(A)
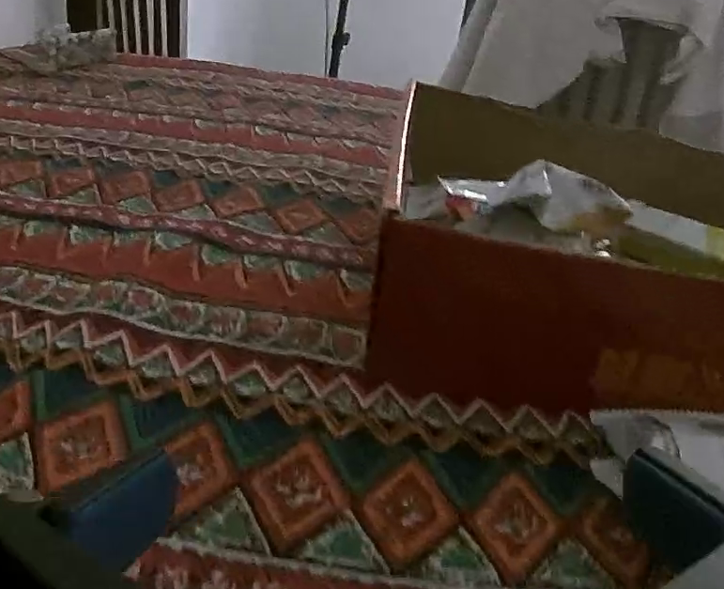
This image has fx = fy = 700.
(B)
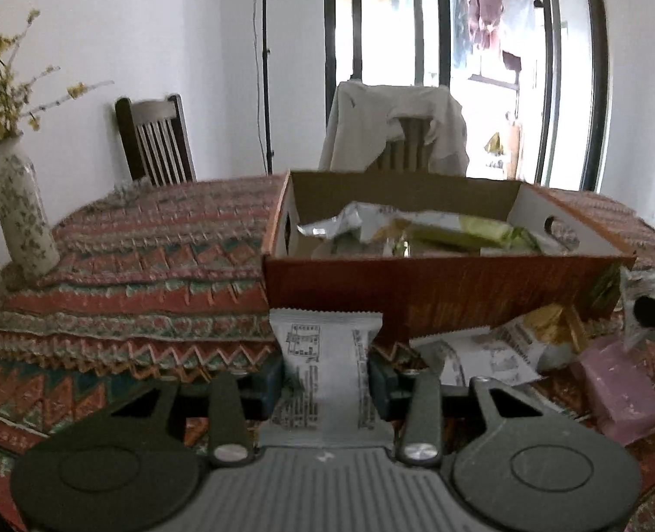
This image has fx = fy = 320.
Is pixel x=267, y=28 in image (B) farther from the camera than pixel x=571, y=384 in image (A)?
yes

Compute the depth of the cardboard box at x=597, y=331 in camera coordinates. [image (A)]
about 25.1 centimeters

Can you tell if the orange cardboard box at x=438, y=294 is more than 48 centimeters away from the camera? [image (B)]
no

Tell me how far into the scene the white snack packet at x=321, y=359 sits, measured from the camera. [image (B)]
about 13.6 centimeters

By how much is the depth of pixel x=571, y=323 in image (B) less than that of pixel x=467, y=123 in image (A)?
27.3 centimeters

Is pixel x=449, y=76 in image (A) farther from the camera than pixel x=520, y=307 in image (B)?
yes

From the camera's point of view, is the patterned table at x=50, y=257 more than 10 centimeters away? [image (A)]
yes

